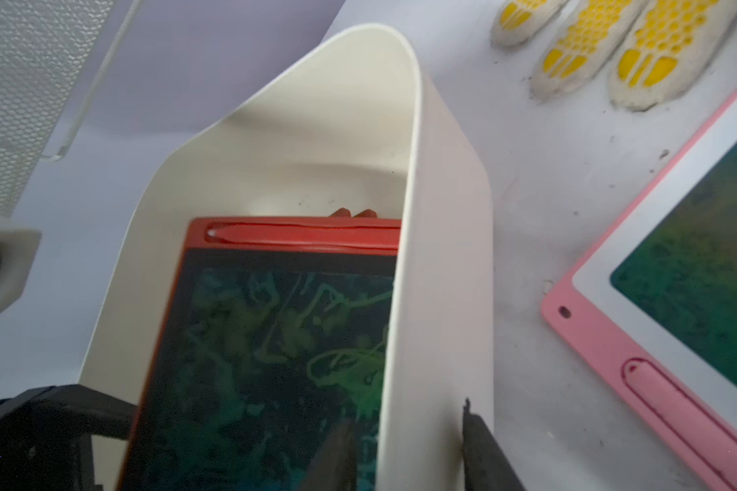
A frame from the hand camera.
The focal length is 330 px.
(1) If the photo is rotated 90 degrees clockwise, which ends up farther right: the tablet at column 721, row 306 or the yellow-dotted knit glove at column 655, row 13?
Solution: the yellow-dotted knit glove
(2) If the robot turned its wrist camera as little as possible so that the tablet at column 721, row 306 ended up dead centre, would it turn left or right?
Solution: right
(3) Which direction, left or right, do you sweep the yellow-dotted knit glove at column 655, row 13 to get it closer to the gripper, as the camera sees it?
Solution: left
(4) Is the tablet at column 721, row 306 lost if only the right half of the frame is kept?
Solution: no
(5) If the wrist camera were remounted upside down, on which side of the gripper would the yellow-dotted knit glove at column 655, row 13 show up in its photos, left or right?
Solution: left
